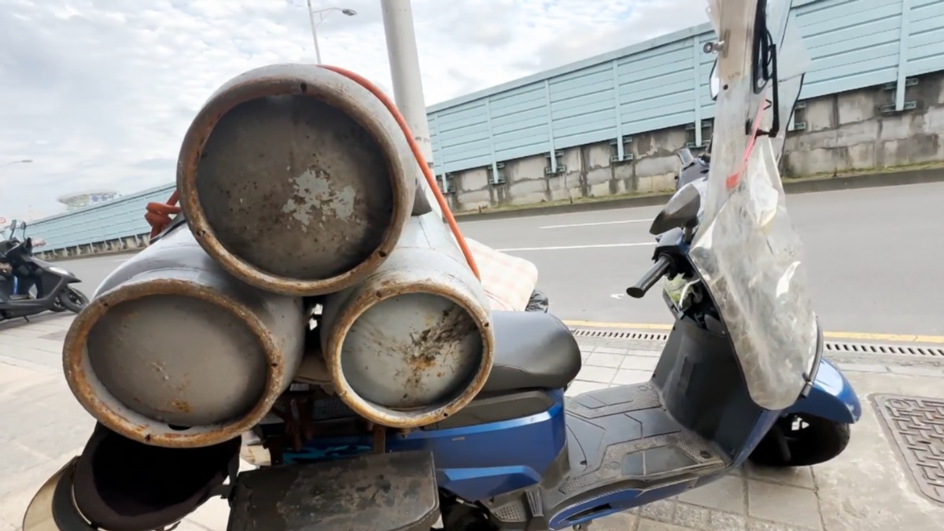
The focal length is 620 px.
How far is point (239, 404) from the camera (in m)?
0.866
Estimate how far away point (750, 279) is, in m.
1.263
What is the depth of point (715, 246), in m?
1.212
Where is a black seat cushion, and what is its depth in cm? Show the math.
Location: (532, 352)
Edges: (495, 352), (580, 355)
Apparent span = √((580 − 495)² + (355 − 352)²) = 85 px
Actual span ≈ 18.0 cm
Depth = focal length × actual span ÷ apparent span = 620 × 18.0 ÷ 85 = 131.3 cm
